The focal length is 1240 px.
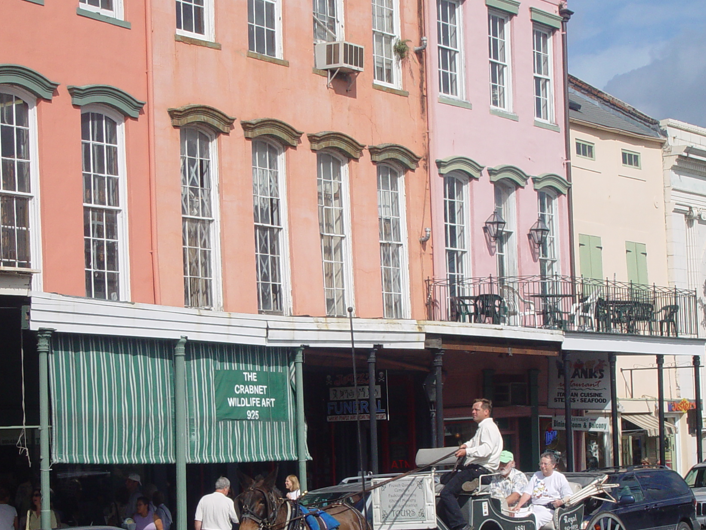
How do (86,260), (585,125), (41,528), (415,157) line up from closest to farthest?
(41,528)
(86,260)
(415,157)
(585,125)

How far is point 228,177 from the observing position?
21.3m

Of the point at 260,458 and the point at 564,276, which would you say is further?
the point at 564,276

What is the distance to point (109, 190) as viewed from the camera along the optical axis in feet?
64.4

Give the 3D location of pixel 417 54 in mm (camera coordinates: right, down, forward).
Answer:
(1318, -4289, 25480)

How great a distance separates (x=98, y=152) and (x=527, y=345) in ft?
32.4

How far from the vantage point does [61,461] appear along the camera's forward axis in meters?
16.9

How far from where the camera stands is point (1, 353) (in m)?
18.2

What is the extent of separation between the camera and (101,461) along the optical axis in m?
17.5

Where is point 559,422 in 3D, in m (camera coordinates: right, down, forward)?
(4.89, 3.74, 29.23)

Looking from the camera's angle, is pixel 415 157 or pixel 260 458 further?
pixel 415 157

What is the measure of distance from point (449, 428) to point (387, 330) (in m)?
6.15

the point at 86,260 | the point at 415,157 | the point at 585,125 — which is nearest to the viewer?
the point at 86,260

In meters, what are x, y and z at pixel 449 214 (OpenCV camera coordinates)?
(2.02, -1.04, 25.88)

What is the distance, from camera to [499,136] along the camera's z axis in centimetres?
2717

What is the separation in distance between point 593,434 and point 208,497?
15010 millimetres

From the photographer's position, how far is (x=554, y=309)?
26.5 meters

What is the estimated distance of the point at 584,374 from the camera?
27.7 meters

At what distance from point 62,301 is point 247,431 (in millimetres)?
4582

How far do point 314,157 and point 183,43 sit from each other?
3423 millimetres

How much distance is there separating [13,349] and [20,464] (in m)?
1.96

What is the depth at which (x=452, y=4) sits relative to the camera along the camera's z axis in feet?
87.6
